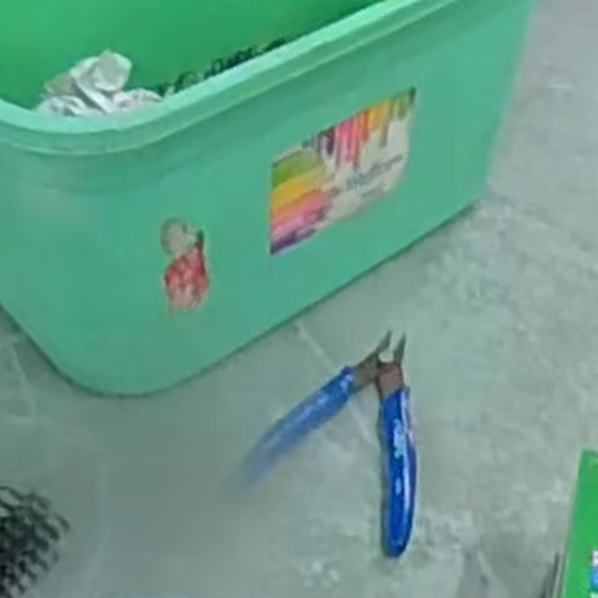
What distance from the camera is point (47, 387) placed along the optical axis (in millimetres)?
588

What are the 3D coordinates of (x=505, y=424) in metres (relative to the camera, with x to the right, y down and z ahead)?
(0.102, 0.062, 0.567)

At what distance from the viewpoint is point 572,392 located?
1.906ft

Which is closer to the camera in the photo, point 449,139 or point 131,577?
point 131,577

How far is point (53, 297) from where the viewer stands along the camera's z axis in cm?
53.9

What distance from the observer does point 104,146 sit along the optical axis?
435mm

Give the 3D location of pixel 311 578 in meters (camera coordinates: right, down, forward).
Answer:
(0.006, 0.122, 0.508)

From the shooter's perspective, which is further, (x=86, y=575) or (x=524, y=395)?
(x=524, y=395)

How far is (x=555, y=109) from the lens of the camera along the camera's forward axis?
75.4cm

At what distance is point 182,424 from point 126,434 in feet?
0.090

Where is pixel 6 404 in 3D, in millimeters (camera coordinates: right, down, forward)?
(-148, 53, 586)

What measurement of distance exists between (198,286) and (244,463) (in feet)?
0.287

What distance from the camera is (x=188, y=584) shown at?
1.673 feet

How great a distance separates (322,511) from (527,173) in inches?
11.06

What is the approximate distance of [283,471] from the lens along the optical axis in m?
0.546

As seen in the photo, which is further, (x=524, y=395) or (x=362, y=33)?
(x=524, y=395)

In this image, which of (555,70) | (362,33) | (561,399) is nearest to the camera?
(362,33)

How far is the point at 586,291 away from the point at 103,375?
0.874 feet

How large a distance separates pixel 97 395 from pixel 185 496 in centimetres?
8.1

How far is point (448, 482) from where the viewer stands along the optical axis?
0.544 meters

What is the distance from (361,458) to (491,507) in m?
0.065

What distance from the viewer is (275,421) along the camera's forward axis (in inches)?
21.81

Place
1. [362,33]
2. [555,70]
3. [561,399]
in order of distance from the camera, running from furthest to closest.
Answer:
[555,70]
[561,399]
[362,33]
